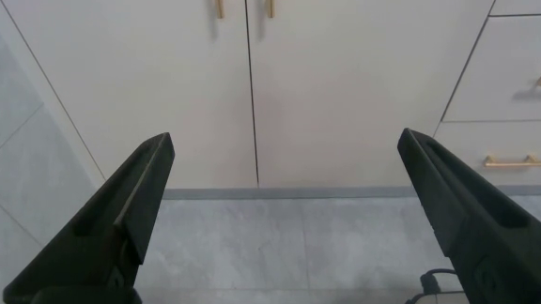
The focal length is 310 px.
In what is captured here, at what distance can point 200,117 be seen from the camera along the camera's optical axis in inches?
26.39

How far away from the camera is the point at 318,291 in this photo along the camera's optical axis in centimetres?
77.9

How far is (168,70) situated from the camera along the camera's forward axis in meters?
0.585

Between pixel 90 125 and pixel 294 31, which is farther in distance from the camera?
pixel 90 125

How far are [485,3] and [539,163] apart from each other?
53.6 cm

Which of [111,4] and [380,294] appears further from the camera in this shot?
[380,294]

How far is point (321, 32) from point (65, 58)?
47.2 centimetres

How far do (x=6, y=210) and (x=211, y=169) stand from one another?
416 millimetres

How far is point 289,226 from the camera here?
90.4 centimetres

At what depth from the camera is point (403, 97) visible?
65.3 centimetres

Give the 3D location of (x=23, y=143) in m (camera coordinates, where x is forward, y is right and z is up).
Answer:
(0.556, -0.462, 0.017)

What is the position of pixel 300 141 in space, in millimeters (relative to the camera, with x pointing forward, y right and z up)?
(734, 70, 26)

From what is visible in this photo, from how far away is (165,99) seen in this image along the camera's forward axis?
0.632 meters

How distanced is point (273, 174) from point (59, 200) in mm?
501

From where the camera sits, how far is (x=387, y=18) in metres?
0.534

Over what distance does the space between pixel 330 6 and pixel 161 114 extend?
399 millimetres

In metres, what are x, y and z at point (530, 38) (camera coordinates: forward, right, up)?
(0.570, 0.480, 0.211)

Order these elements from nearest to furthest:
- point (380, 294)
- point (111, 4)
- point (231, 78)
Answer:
point (111, 4) → point (231, 78) → point (380, 294)

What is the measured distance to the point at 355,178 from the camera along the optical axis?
843 millimetres

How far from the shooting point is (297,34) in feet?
1.796

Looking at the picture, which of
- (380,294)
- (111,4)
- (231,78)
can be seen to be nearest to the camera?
(111,4)

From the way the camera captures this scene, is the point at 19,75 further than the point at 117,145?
No

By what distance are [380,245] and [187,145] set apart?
59.5 cm
